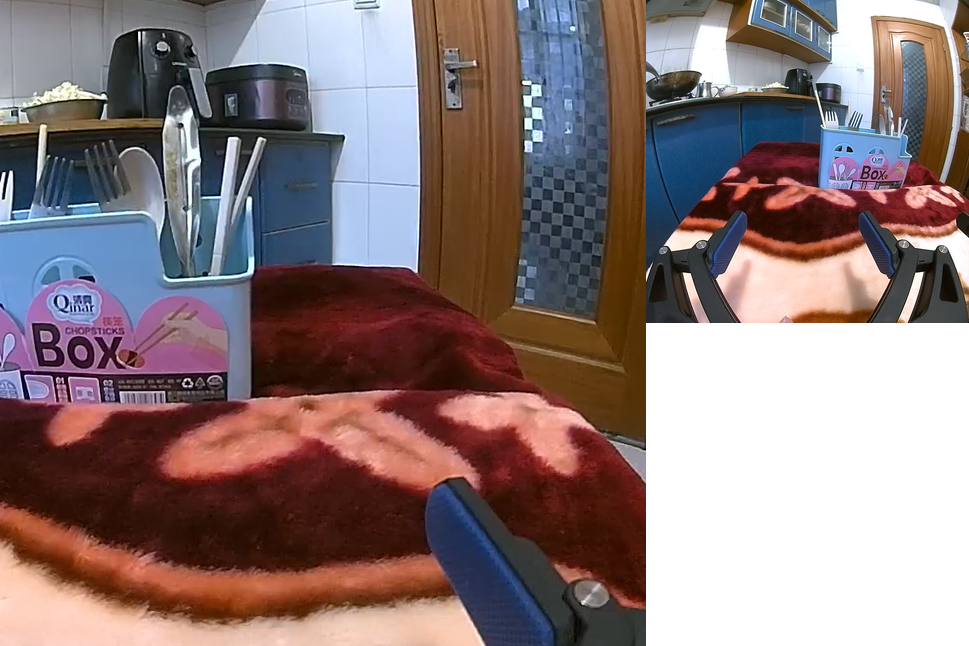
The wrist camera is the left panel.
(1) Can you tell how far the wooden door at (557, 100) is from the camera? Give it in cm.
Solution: 123.4 centimeters.
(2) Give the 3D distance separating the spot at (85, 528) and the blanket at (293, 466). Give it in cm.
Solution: 9.1 centimeters.
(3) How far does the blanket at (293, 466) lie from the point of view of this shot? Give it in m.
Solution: 0.220 meters.
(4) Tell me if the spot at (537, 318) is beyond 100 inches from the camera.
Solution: No.
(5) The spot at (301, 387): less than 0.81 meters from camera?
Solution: Yes.
